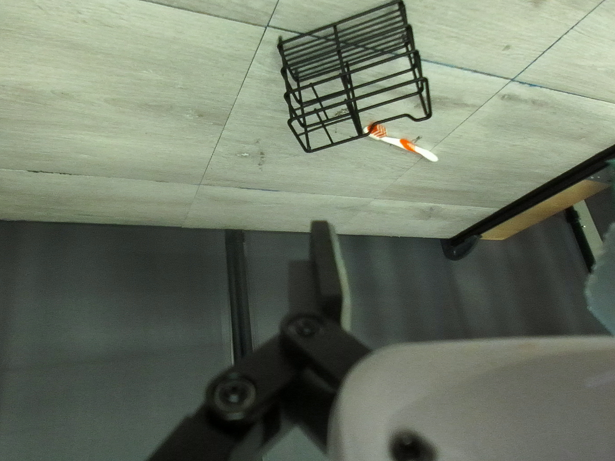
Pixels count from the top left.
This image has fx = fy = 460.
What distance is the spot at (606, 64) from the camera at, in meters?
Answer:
0.552 m.
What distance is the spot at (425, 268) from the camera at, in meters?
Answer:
1.049 m.
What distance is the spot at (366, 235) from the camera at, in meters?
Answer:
1.026 m.
